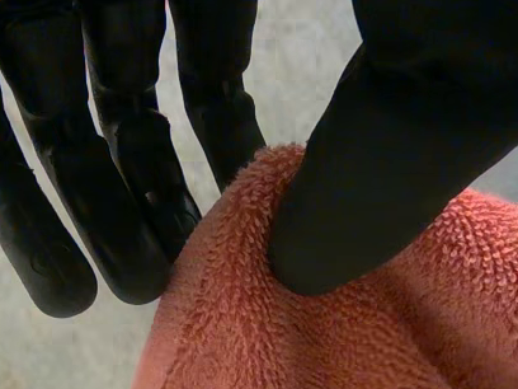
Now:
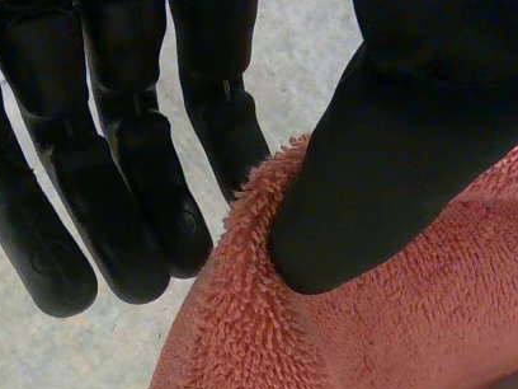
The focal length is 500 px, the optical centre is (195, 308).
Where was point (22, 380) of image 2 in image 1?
out of view
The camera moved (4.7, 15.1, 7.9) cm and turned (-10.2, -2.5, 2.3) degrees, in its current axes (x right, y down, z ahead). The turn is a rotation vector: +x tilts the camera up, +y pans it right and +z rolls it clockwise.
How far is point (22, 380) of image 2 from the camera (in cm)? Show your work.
Match in image 1: out of view, so can't triangulate
Depth by eye ~ 67.5 cm
